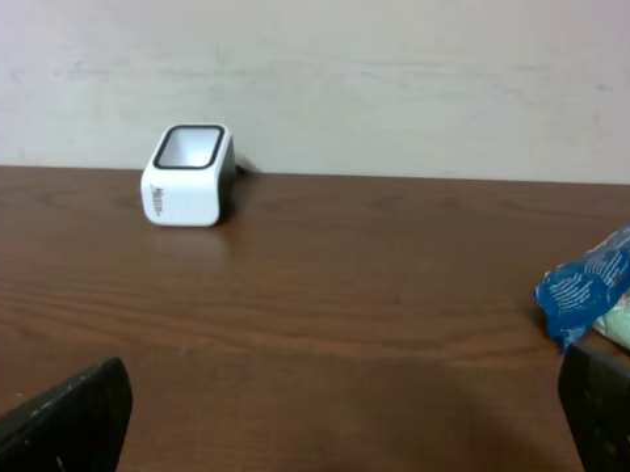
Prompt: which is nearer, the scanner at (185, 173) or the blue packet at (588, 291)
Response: The blue packet

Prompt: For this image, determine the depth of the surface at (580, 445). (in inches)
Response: 3 inches

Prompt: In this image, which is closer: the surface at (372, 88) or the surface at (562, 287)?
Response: The surface at (562, 287)

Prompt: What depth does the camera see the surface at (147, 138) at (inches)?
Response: 24 inches

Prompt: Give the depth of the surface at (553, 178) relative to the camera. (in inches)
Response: 23 inches

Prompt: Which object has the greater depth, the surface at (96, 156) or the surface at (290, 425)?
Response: The surface at (96, 156)

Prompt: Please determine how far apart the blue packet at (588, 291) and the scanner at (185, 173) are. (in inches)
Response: 15 inches

